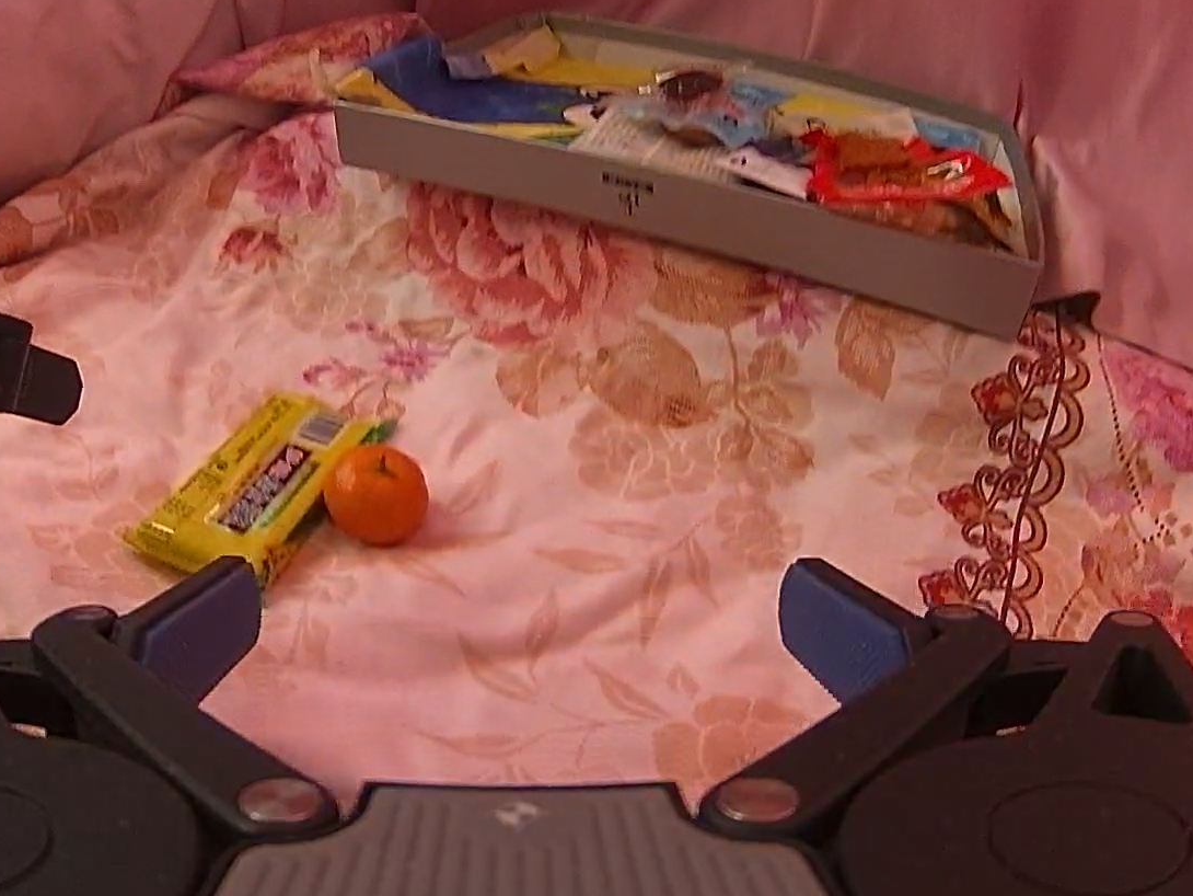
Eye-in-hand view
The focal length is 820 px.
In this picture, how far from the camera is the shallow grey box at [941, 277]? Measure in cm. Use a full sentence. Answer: The shallow grey box at [941, 277] appears at a camera distance of 30.0 cm.
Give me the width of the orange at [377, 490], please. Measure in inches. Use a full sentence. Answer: To fit around the orange at [377, 490], the fingers should spread 1.4 in.
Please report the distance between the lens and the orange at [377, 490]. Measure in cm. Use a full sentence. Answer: In this image, the depth of the orange at [377, 490] is roughly 27.3 cm.
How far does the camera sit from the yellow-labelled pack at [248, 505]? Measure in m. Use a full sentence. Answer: The yellow-labelled pack at [248, 505] lies at roughly 0.274 m from the camera.
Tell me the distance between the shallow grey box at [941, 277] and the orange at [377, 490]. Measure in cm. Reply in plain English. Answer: Straight-line distance, the shallow grey box at [941, 277] to the orange at [377, 490]: 23.6 cm.
